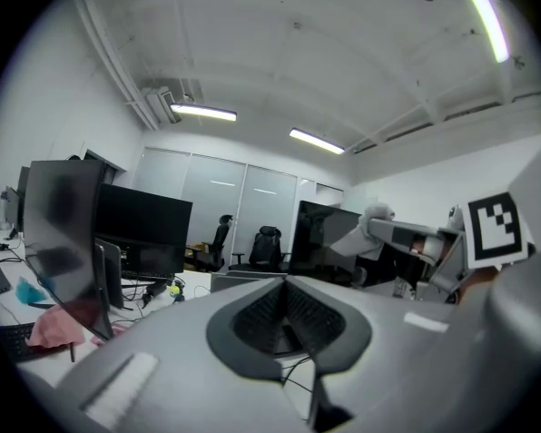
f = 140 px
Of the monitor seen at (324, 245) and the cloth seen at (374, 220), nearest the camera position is the cloth.
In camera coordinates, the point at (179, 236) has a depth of 0.61 m.
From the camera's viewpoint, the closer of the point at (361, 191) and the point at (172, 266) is the point at (172, 266).
